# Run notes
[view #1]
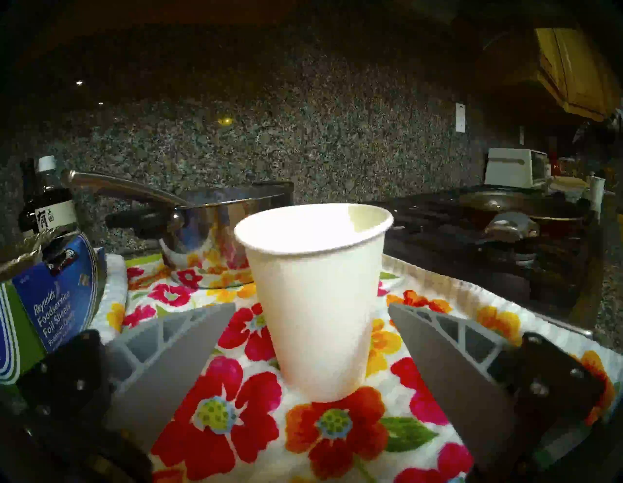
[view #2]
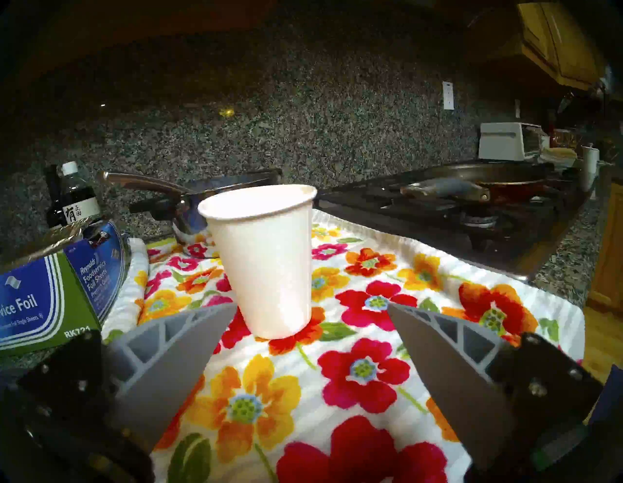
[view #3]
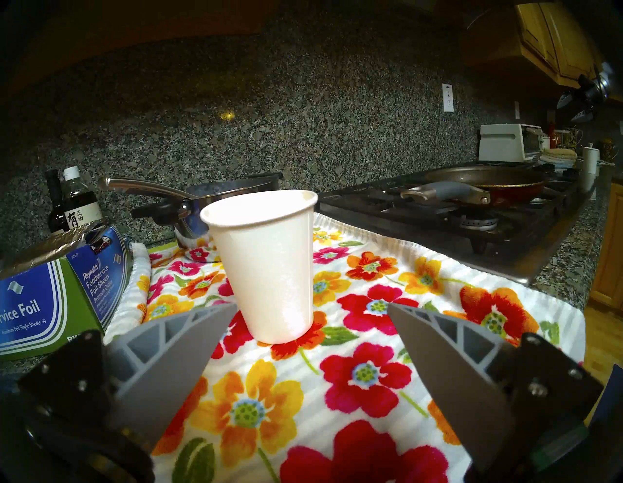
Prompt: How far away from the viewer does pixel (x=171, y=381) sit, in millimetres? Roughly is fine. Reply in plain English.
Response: It's 70 mm away.

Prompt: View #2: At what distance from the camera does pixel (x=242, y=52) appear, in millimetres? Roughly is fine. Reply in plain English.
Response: Roughly 507 mm.

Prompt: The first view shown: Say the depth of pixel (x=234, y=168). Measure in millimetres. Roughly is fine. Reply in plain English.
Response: I'd estimate 502 mm.

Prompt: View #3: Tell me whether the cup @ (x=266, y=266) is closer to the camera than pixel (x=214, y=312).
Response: No.

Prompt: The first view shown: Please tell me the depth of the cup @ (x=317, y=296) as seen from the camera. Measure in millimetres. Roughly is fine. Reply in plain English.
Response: Depth: 101 mm.

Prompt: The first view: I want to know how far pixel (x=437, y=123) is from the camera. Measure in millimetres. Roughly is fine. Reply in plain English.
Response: About 786 mm from the camera.

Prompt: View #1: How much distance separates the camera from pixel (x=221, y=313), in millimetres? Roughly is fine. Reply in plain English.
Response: 99 mm from the camera.

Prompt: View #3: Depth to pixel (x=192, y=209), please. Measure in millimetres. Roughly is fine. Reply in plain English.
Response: Looks like 326 mm.

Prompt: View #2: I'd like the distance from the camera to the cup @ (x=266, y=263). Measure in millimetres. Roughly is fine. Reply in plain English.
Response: Maybe 148 mm.

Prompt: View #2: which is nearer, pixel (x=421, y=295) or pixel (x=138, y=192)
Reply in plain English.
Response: That's pixel (x=421, y=295).

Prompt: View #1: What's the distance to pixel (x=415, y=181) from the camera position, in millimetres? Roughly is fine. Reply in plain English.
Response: I'd say 794 mm.

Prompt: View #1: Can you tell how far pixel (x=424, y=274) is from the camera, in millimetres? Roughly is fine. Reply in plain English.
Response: Approximately 254 mm.

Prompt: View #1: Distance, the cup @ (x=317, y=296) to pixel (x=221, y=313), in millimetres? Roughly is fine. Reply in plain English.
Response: roughly 42 mm

